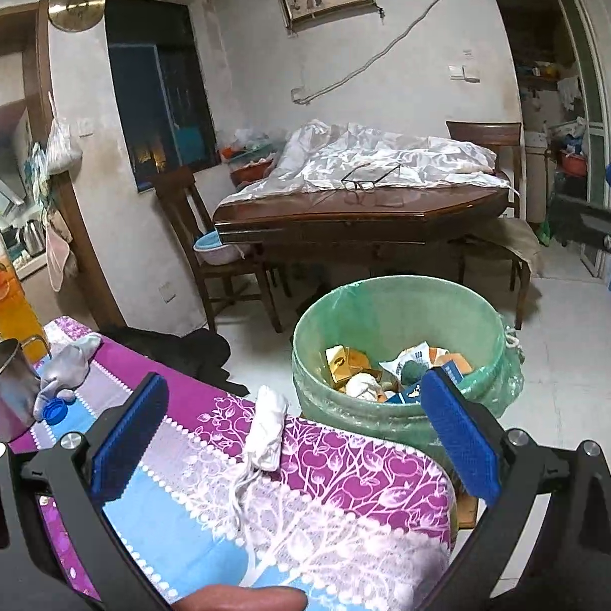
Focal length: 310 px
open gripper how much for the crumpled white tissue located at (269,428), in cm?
My estimate is 2.7 cm.

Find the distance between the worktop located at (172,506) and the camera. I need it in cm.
Roughly 18.4 cm from the viewpoint.

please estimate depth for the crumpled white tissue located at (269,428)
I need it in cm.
Depth: 23.0 cm.

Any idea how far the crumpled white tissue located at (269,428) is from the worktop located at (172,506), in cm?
Straight line: 10.6 cm.

